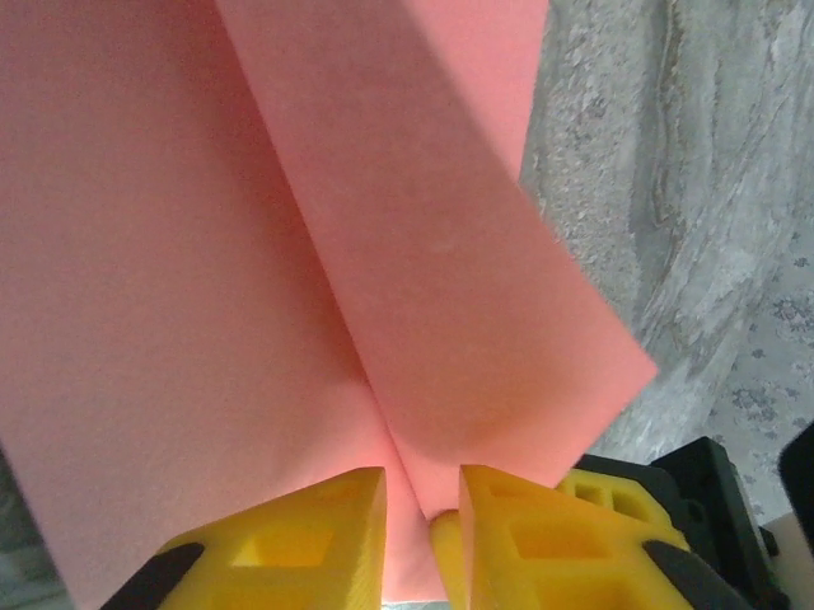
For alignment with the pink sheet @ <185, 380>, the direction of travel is left.
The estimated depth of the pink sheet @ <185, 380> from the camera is 7 centimeters.
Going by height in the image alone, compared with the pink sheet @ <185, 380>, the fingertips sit lower.
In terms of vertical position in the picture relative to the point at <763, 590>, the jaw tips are further up.
